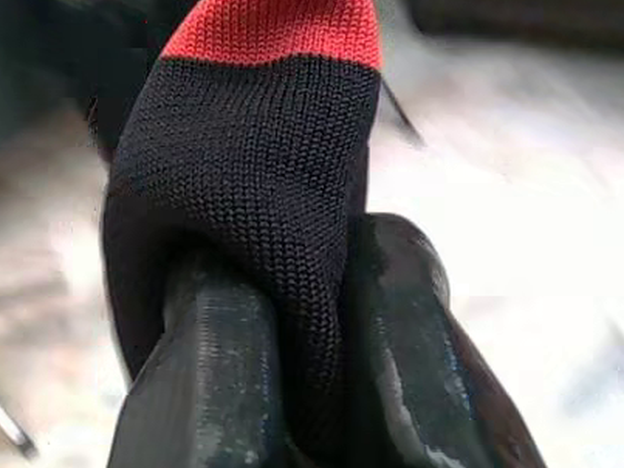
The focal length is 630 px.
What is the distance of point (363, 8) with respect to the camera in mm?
93

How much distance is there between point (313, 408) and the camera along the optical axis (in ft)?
0.23

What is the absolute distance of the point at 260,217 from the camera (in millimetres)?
72

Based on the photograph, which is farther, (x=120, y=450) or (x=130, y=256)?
(x=130, y=256)

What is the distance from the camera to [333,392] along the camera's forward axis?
6.9 centimetres

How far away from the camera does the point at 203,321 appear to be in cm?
6.4

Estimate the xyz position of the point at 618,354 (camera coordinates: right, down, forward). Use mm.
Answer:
(454, 179, 982)

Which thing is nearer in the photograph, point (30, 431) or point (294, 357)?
point (294, 357)

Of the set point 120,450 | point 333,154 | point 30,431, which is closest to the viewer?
point 120,450

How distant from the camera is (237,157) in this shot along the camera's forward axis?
0.08 m

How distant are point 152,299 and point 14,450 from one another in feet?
3.62

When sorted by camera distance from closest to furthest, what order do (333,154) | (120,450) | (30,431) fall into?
(120,450)
(333,154)
(30,431)

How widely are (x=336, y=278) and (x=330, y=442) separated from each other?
0.02 meters

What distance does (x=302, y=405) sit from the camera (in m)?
0.07

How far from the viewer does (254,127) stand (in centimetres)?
8.0

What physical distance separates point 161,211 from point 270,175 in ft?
0.05

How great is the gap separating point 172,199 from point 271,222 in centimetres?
1.4

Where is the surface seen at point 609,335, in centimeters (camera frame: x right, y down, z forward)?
(45.3, 15.5, 100.7)

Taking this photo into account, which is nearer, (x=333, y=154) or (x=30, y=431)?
(x=333, y=154)

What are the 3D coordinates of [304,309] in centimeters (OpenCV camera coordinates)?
(-0.1, 0.8, 7.0)

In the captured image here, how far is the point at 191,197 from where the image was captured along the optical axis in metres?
0.08
